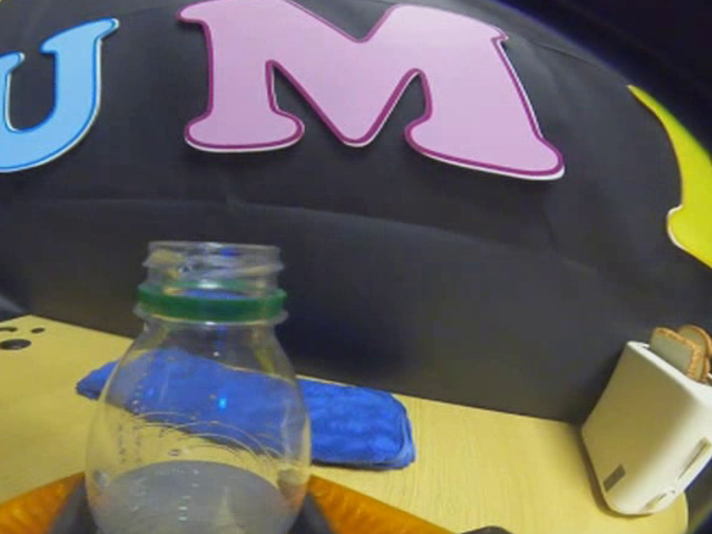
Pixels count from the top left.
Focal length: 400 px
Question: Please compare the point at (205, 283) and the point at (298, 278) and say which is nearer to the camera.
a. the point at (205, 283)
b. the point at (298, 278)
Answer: a

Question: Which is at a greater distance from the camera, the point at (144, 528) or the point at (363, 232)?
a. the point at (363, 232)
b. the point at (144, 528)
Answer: a

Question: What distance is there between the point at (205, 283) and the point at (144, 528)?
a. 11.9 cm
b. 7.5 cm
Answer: b

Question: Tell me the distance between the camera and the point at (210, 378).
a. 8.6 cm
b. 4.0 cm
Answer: a

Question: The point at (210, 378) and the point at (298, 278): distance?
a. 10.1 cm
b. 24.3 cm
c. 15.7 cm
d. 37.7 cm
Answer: d

